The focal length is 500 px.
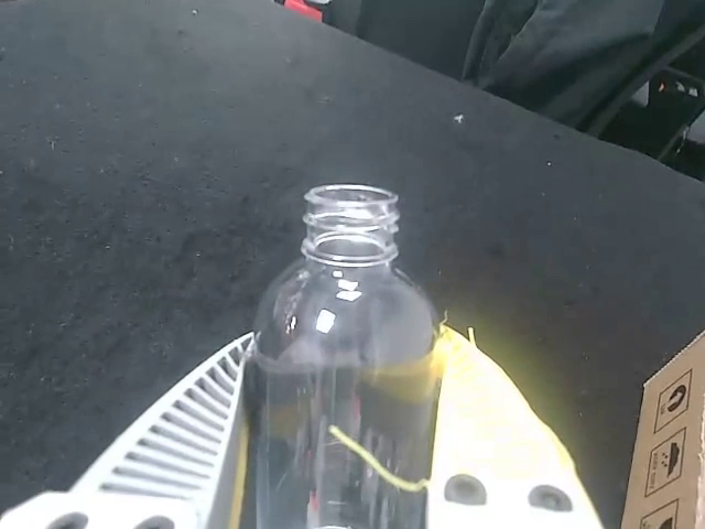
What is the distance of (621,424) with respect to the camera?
0.232 meters

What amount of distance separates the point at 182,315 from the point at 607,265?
0.250m

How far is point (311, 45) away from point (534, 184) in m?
0.227

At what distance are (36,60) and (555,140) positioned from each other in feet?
1.295

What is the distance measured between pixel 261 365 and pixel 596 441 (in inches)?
7.35

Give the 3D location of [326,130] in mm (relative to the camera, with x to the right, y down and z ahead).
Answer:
(-10, -91, 355)

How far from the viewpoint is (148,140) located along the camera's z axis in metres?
0.322

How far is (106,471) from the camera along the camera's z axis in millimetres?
79

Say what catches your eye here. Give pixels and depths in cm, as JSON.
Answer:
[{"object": "bottle", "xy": [343, 319], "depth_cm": 10.3}]

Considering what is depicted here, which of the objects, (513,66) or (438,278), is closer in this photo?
(438,278)

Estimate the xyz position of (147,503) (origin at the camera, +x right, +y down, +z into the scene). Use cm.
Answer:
(-2.8, 3.5, 7.1)

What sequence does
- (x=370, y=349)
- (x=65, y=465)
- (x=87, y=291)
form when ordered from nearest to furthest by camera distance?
1. (x=370, y=349)
2. (x=65, y=465)
3. (x=87, y=291)

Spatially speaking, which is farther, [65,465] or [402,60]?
[402,60]

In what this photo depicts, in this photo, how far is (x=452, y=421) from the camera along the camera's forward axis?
0.092 metres

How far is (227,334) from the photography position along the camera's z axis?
0.234 metres

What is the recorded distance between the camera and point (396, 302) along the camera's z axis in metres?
0.106

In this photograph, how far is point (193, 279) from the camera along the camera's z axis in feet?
0.828

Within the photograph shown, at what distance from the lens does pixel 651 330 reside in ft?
0.907
